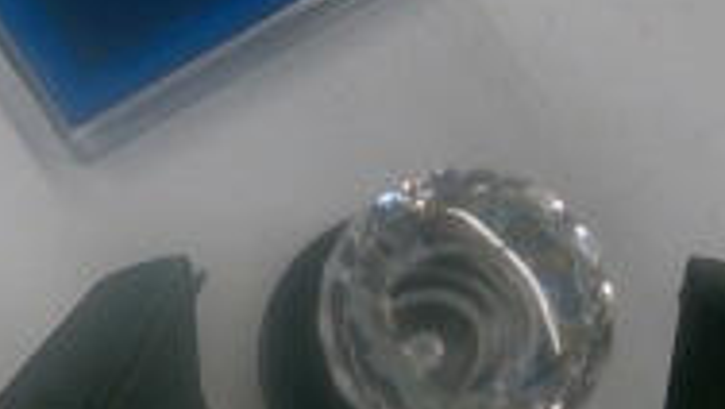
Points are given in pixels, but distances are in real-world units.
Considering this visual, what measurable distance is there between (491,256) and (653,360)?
8.9cm

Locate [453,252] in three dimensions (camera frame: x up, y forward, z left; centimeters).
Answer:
(-0.6, 9.6, -1.0)

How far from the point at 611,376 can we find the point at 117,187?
0.345 ft

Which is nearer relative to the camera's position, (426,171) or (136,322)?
(136,322)

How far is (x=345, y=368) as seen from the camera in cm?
9.3

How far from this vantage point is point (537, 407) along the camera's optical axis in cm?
9.2

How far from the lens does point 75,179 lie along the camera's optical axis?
0.542 ft

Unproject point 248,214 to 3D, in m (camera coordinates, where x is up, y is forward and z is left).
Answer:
(-0.002, 0.167, 0.022)

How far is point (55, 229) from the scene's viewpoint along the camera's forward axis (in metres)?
0.16

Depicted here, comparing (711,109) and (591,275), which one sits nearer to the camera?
(591,275)

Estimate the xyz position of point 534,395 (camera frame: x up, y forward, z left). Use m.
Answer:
(-0.021, 0.092, -0.019)

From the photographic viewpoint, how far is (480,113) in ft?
0.59

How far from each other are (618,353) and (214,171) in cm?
8.9

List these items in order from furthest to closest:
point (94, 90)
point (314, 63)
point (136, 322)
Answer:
point (314, 63) > point (94, 90) > point (136, 322)

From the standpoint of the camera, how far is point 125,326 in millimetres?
85

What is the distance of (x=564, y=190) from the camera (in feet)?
0.58

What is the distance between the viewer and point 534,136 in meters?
0.18

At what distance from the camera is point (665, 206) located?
0.586 ft

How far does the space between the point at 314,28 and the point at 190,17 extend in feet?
0.09

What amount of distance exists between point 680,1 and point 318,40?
0.08 meters

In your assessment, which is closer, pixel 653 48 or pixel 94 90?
pixel 94 90

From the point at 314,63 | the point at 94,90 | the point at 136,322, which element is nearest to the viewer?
the point at 136,322
